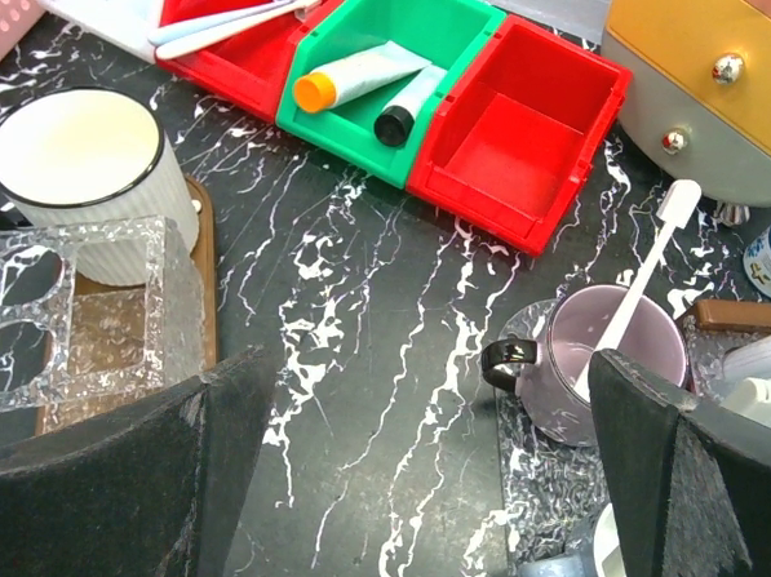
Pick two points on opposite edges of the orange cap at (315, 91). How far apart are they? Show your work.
Actual size ~ 3.2 cm
Edges: (296, 101), (332, 83)
Apparent size = sqrt((332 - 296)**2 + (101 - 83)**2) = 40 px
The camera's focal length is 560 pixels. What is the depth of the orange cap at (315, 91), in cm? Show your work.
Distance from the camera = focal length * actual size / apparent size = 560 * 3.2 / 40 = 44.8 cm
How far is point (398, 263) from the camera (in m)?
0.443
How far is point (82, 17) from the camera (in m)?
0.469
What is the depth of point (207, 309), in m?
0.372
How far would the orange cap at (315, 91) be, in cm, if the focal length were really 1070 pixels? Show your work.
Distance from the camera = focal length * actual size / apparent size = 1070 * 3.2 / 40 = 85.6 cm
